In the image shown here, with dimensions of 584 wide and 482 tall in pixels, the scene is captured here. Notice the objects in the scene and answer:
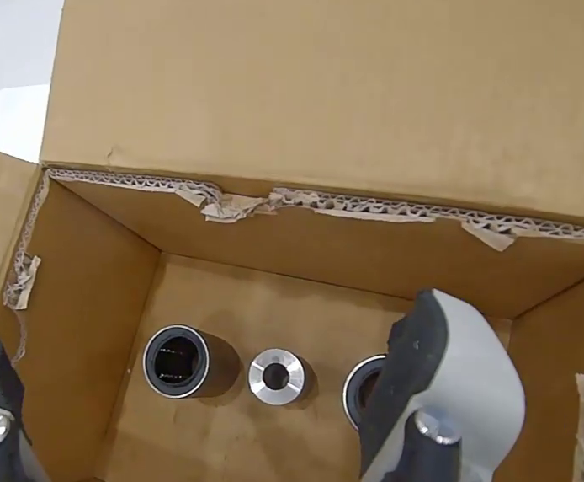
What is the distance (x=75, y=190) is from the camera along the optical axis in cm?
25.0

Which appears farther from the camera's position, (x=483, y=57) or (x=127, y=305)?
(x=127, y=305)

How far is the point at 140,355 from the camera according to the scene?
337mm

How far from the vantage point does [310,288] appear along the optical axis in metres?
0.329

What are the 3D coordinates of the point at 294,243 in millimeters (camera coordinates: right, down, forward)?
(0, 2, 250)

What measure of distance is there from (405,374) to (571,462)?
0.118 m

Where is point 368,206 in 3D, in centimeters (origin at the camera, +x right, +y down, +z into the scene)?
(3.2, -1.4, 18.4)

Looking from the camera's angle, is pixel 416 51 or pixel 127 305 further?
pixel 127 305

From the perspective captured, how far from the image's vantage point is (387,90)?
180 mm

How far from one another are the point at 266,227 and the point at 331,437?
167 millimetres

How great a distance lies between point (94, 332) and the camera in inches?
11.34

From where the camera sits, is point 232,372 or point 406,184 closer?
point 406,184

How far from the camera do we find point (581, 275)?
0.193m

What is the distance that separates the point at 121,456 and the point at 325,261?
0.796ft

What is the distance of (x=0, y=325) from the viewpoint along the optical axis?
8.17 inches

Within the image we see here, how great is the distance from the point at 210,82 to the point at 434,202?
0.118 meters

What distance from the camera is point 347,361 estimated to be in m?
0.304

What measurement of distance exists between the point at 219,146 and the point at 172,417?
0.235m

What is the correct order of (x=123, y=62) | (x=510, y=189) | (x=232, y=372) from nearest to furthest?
(x=510, y=189) → (x=123, y=62) → (x=232, y=372)

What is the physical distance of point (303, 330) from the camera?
1.047ft

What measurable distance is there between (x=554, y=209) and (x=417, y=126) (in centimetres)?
5.9

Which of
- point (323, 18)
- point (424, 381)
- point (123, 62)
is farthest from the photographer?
point (123, 62)

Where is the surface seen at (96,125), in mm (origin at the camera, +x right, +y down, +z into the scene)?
(-110, -66, 220)
